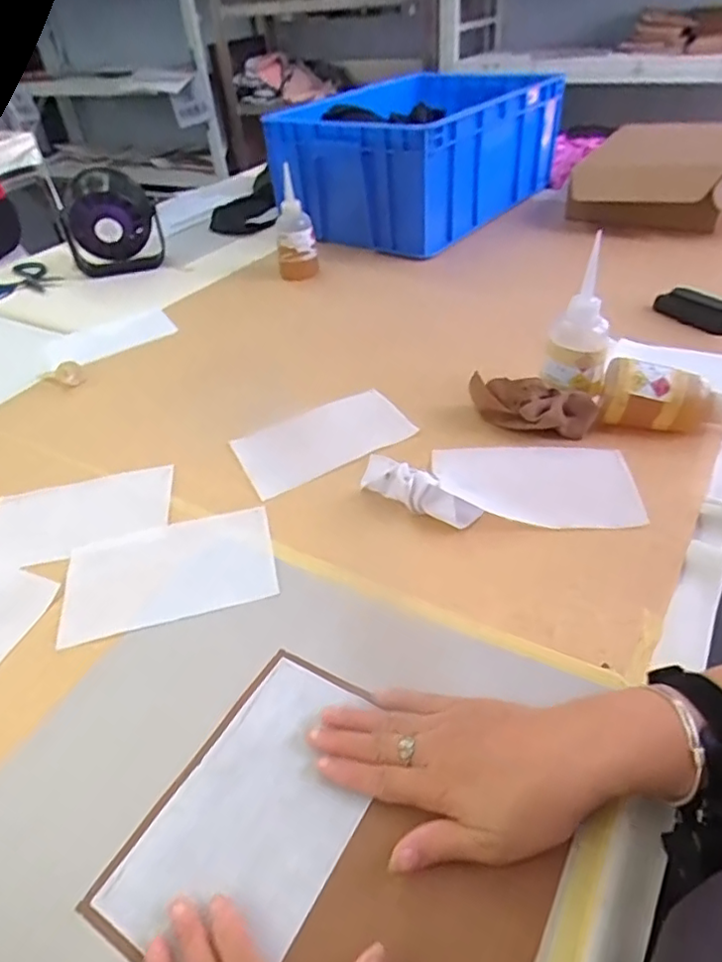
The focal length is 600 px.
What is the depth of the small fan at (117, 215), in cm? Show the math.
Opposite edges: (105, 166), (105, 277)
Actual size ≈ 18.6 cm
Size in the image = 277 - 166 = 111 px
Distance = focal length · actual size / size in the image = 600 · 18.6 / 111 = 100.5 cm
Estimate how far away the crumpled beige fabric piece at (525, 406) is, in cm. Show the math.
Opposite edges: (468, 391), (598, 412)
Actual size ≈ 13.5 cm
Size in the image = √((598 - 468)² + (412 - 391)²) = 132 px
Distance = focal length · actual size / size in the image = 600 · 13.5 / 132 = 61.4 cm
